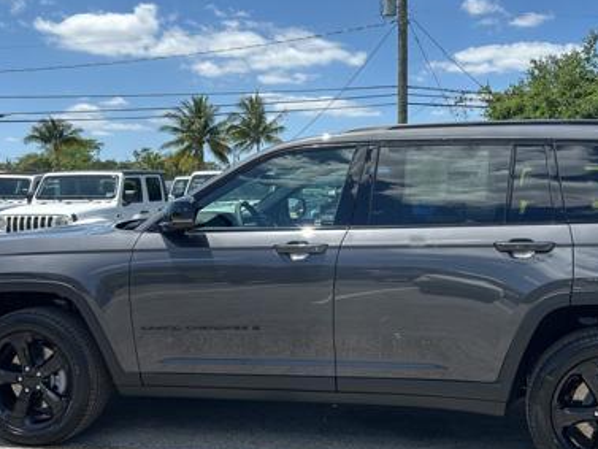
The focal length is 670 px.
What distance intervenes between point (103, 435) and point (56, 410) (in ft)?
1.17

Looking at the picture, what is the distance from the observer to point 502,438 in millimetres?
3945

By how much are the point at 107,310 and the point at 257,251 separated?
3.09ft

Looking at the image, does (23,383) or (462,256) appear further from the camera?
(23,383)

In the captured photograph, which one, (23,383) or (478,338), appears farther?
(23,383)

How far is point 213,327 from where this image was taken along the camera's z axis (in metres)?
3.74

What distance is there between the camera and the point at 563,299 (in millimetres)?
3201

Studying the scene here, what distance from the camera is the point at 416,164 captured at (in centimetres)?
359

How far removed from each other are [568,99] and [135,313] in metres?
22.2

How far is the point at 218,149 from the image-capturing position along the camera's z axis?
5213 centimetres

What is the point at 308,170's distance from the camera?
3.79m

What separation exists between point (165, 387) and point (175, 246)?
0.82 metres

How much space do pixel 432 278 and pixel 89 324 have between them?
1956mm

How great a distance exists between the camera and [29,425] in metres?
4.10

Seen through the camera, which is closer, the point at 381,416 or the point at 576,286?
the point at 576,286

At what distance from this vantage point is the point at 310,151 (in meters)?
3.81

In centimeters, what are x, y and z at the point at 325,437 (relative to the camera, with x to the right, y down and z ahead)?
(17, 129, 406)

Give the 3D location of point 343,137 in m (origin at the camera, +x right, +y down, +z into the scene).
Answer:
(0.25, -0.49, 3.77)

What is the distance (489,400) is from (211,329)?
1540mm

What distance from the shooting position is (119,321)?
12.7 ft

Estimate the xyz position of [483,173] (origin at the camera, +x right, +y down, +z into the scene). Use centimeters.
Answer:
(97, -27, 348)
